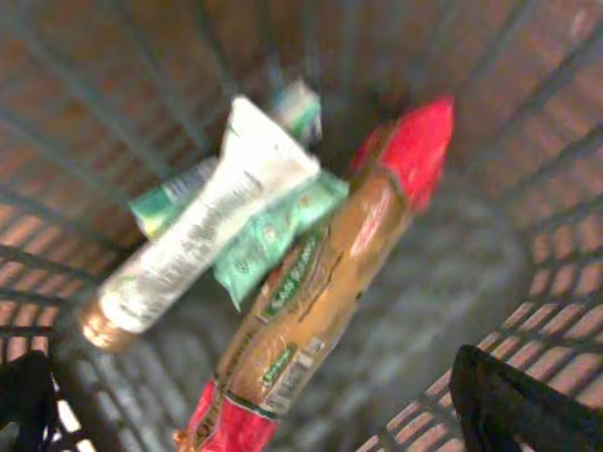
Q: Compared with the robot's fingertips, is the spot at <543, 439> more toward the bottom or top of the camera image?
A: bottom
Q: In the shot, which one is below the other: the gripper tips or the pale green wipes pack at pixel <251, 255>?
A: the gripper tips
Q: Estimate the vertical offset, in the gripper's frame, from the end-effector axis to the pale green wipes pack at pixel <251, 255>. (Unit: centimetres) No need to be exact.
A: down by 9 cm
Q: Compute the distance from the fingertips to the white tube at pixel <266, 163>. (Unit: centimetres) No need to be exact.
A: ~20 cm
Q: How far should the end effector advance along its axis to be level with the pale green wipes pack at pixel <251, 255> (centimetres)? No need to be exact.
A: ~21 cm
